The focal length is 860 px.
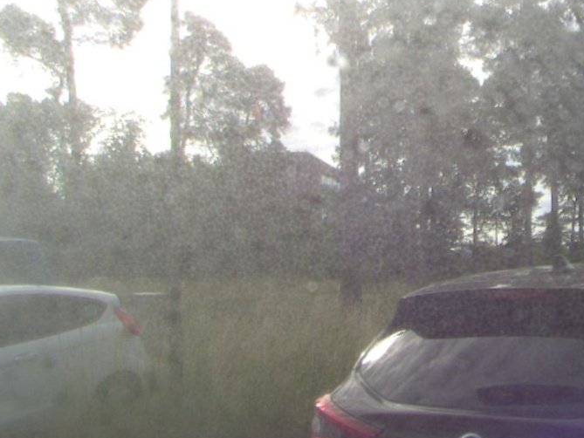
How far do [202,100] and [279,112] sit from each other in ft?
26.6

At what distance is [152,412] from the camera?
253 inches

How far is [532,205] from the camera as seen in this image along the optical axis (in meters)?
48.5

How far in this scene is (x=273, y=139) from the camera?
69.7m

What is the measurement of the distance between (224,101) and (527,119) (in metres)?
27.1

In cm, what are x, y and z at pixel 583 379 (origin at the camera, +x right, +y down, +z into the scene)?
(141, 74, 395)

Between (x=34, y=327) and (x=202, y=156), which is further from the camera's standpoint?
(x=202, y=156)

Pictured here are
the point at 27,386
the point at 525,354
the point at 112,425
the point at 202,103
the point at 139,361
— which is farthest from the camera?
the point at 202,103

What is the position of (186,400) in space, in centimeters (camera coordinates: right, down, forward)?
(-76, 130, 652)

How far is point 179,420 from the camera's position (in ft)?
20.2

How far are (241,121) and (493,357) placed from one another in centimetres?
6726

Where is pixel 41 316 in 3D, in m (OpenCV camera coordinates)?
(-2.16, 0.84, 8.00)

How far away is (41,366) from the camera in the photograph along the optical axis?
7.85 m

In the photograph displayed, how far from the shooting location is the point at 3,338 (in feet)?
26.4

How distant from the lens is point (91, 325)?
8.41 metres

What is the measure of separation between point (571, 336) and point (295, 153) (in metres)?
62.5

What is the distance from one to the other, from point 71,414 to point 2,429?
1292 mm

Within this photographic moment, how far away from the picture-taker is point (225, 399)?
6516 mm

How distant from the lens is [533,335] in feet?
9.15

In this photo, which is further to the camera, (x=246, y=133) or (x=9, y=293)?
(x=246, y=133)

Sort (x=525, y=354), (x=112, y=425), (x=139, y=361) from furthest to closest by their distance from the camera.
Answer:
(x=139, y=361), (x=112, y=425), (x=525, y=354)

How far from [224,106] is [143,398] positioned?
225ft
